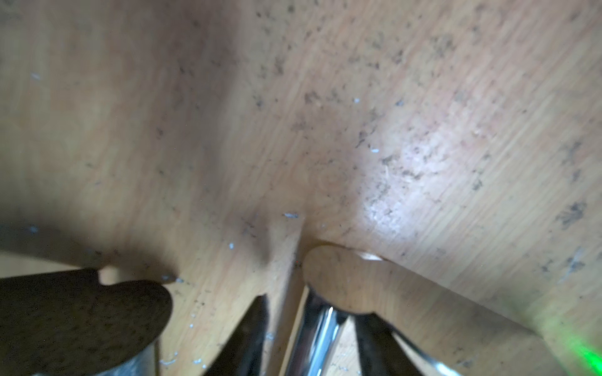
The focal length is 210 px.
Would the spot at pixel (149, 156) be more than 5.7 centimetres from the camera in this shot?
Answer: yes
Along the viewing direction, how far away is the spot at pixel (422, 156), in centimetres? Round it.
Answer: 9 centimetres.
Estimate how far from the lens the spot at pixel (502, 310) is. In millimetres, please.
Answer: Estimated at 109 millimetres.
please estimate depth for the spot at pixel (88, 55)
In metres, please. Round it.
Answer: Its depth is about 0.08 metres.
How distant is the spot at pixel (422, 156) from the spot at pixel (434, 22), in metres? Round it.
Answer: Roughly 0.05 metres in a straight line.
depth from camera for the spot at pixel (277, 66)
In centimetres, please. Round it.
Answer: 8 centimetres from the camera.
